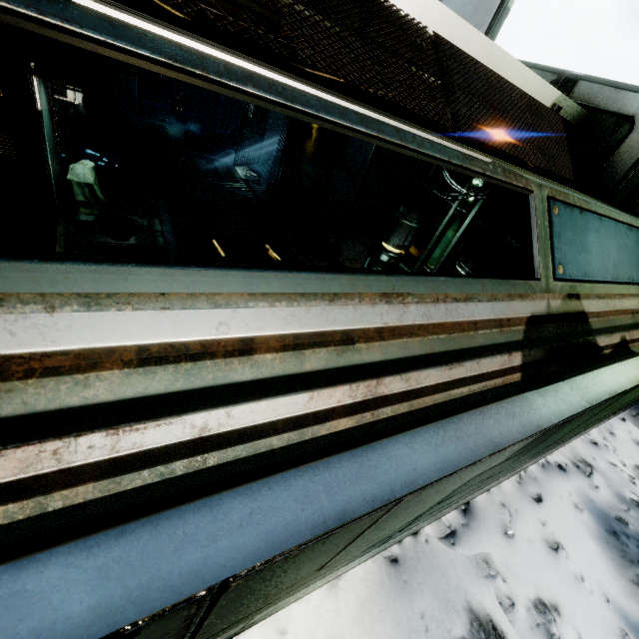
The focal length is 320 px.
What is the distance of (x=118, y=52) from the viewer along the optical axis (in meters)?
0.89

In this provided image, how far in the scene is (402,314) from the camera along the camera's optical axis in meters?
1.43

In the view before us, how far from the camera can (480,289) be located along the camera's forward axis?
1758 mm

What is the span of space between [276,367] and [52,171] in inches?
309

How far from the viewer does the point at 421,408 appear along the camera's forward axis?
4.79 feet

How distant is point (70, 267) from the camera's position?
81 centimetres

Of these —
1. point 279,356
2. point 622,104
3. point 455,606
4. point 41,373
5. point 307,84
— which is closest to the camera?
point 41,373

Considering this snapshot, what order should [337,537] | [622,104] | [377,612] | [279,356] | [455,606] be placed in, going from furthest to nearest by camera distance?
[622,104], [455,606], [377,612], [337,537], [279,356]

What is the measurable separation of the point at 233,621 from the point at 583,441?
7.72 m

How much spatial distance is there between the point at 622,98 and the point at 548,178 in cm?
235

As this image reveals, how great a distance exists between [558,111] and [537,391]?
4482mm

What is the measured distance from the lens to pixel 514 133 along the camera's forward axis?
3354 mm

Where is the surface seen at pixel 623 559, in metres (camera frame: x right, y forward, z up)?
(4.58, 4.81, -3.61)

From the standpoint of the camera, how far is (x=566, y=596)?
4168 millimetres

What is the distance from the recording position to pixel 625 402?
4152 millimetres

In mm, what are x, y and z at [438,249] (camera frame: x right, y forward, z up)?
(2449, 6559, 1445)

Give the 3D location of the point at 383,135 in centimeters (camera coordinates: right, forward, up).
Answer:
(29, 142, 82)

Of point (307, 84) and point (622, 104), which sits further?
point (622, 104)

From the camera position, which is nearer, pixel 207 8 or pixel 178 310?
pixel 178 310

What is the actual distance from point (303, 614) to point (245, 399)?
3278mm

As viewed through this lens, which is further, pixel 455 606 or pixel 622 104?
pixel 622 104

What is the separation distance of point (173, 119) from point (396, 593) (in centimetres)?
2140

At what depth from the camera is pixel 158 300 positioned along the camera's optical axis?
91 centimetres
